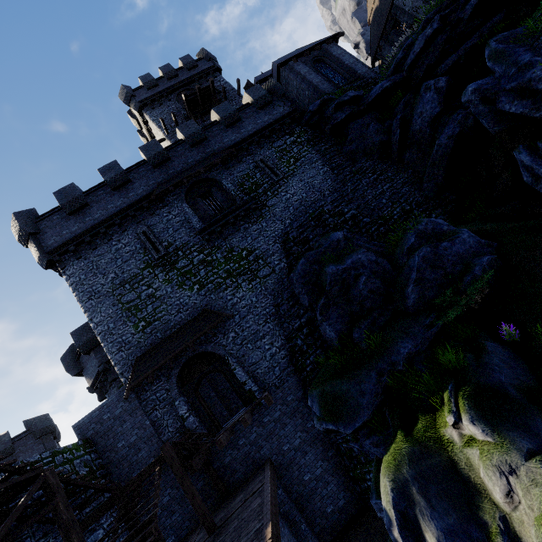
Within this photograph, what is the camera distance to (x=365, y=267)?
12.1 metres

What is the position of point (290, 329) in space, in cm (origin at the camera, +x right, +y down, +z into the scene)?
(108, 314, 1466)

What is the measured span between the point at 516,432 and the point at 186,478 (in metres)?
9.97

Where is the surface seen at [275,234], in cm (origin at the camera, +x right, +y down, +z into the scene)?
(29, -233, 1712)

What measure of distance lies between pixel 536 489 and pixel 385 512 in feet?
10.3

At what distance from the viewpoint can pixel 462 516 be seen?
582 cm

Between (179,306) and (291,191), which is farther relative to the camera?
(291,191)

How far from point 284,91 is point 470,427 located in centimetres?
2329

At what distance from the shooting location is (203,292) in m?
15.7

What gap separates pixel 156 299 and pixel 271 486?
1071 cm

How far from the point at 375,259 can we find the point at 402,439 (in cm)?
717

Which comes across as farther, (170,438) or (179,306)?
(179,306)

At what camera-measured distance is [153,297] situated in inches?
612

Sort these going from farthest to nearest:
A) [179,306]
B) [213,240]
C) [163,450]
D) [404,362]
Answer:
[213,240]
[179,306]
[163,450]
[404,362]

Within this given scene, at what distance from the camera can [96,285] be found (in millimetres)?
15766

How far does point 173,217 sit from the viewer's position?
57.4 ft

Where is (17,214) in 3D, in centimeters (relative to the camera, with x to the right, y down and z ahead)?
(-1536, -341, 1641)

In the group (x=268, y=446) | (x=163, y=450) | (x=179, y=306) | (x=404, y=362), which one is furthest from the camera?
(x=179, y=306)

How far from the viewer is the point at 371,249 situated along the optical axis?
14.4 metres

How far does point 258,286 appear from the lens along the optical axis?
1584cm

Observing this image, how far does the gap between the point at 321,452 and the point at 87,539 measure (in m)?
9.44

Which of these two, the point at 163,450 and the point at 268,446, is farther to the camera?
the point at 268,446

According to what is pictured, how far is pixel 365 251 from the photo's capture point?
12305 mm
